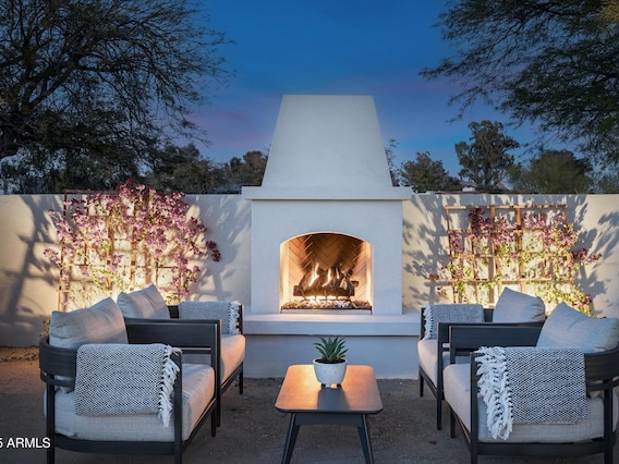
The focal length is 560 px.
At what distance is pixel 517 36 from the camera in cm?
822

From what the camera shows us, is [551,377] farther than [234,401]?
No

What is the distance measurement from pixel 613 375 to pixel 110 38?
7.95 m

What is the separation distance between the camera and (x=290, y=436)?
300cm

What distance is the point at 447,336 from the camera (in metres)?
3.80

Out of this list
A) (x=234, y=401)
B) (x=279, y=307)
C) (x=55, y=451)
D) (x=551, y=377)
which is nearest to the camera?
(x=551, y=377)

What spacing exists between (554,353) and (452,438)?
119 centimetres

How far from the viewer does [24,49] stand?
7662mm

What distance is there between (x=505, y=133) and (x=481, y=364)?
889 centimetres

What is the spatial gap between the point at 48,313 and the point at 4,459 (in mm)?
3336

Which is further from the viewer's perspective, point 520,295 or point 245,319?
point 245,319

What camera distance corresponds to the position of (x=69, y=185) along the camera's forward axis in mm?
9037

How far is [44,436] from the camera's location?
3680mm

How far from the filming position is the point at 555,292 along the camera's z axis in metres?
5.88

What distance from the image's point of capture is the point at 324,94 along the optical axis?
5.94 metres

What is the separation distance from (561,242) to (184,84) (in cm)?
614

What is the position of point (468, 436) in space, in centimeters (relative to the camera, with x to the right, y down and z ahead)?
(82, 106, 289)

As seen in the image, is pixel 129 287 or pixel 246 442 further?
pixel 129 287

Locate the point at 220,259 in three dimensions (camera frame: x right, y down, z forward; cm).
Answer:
(-100, 31, 635)

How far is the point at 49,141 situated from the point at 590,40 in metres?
7.49

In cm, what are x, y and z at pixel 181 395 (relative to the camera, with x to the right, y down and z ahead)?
(-64, 82, 283)

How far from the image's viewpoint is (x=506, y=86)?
8423mm

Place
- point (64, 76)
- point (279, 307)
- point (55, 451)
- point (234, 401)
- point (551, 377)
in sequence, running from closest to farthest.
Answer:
point (551, 377), point (55, 451), point (234, 401), point (279, 307), point (64, 76)
